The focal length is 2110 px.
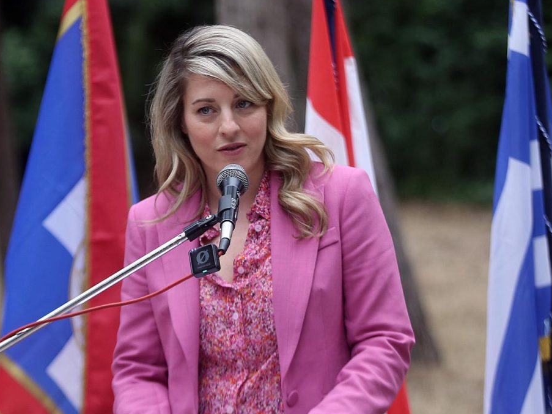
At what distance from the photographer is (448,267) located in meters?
22.2

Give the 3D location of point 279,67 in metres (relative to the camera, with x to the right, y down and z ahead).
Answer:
(0.02, -0.70, 10.64)

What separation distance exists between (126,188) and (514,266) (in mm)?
1529

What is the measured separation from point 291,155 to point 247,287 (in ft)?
1.12

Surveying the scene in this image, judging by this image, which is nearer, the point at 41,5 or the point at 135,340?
the point at 135,340

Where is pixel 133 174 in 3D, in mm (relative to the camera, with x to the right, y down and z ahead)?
(-466, -106, 6919)

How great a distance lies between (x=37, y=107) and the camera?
33299mm

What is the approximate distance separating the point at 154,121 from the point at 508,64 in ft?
4.56

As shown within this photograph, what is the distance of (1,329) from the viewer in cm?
644

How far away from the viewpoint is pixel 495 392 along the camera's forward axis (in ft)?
18.5

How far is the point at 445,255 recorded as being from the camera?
77.8ft

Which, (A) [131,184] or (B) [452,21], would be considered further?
(B) [452,21]

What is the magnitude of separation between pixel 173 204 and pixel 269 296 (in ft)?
1.29

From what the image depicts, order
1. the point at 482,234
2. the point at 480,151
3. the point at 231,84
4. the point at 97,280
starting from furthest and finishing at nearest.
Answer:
the point at 480,151, the point at 482,234, the point at 97,280, the point at 231,84

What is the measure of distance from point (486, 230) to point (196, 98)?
22.6m

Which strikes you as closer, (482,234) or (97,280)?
(97,280)

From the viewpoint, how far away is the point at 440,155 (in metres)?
32.6

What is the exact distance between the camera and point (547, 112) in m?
5.81

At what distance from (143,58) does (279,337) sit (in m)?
27.0

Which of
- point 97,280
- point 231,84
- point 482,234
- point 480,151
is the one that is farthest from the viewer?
point 480,151

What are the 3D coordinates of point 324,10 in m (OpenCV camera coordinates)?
(0.14, -0.57, 6.21)

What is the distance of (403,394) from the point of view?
5.92 m

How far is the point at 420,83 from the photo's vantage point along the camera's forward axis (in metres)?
32.6
